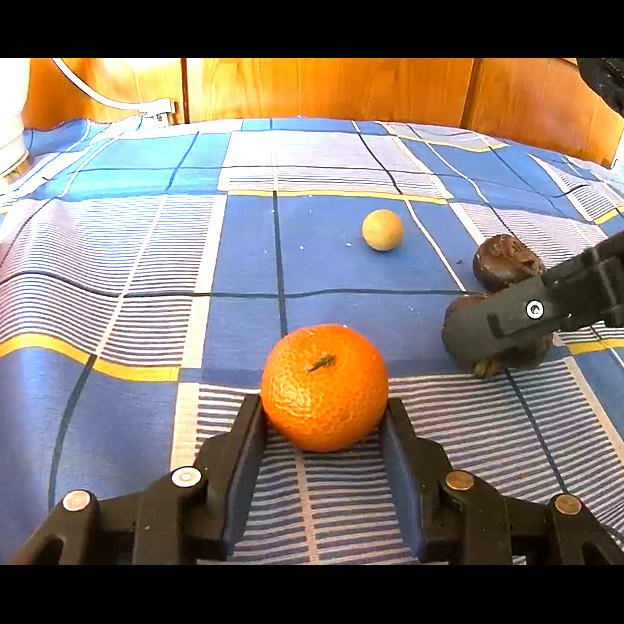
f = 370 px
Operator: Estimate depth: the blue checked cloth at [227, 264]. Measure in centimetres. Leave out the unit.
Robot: 18.8
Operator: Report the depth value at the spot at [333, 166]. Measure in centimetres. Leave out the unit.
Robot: 29.6
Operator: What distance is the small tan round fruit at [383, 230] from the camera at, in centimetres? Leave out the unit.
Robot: 20.0
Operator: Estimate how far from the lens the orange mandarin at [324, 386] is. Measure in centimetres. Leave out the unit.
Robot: 9.9
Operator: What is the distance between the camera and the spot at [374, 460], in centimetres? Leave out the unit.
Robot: 11.3
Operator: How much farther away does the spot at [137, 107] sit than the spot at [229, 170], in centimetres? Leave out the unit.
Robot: 6.9
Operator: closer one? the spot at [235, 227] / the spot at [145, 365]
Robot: spot at [145, 365]
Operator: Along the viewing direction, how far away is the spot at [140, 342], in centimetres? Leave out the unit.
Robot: 14.3
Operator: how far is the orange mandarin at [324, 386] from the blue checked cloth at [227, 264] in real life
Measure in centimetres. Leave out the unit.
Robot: 11.0
